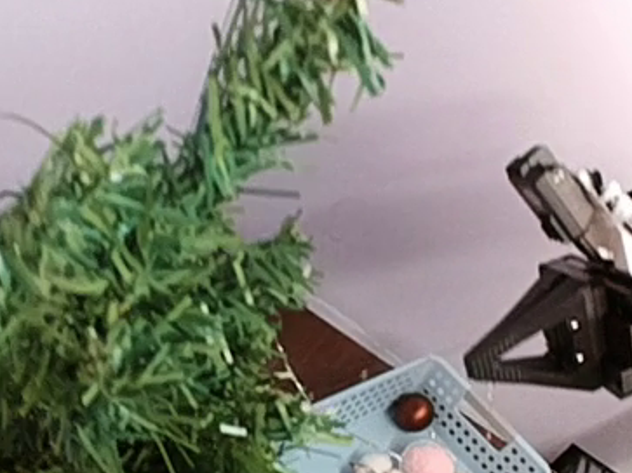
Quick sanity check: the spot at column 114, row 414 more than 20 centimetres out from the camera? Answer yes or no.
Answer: No
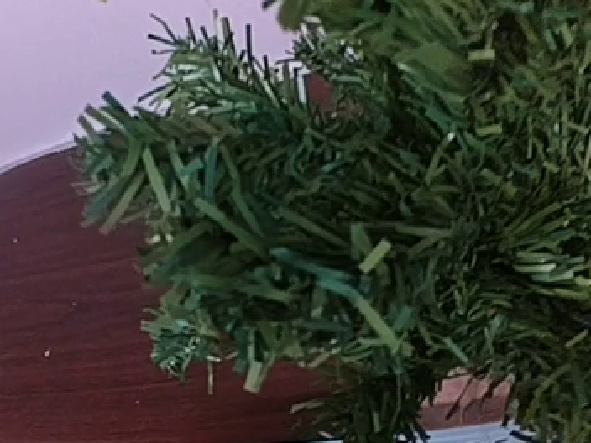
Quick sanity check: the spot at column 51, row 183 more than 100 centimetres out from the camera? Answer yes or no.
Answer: No
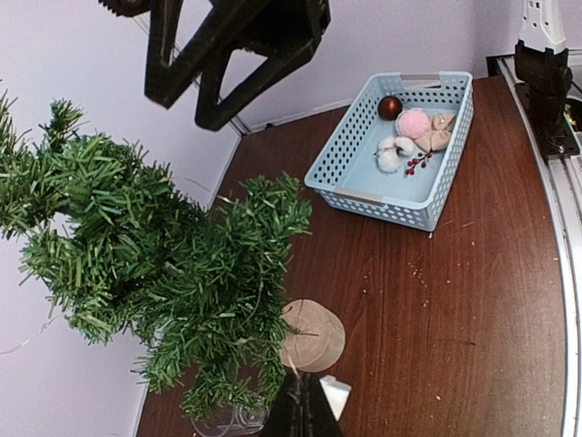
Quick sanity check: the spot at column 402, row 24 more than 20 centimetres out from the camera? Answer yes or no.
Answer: Yes
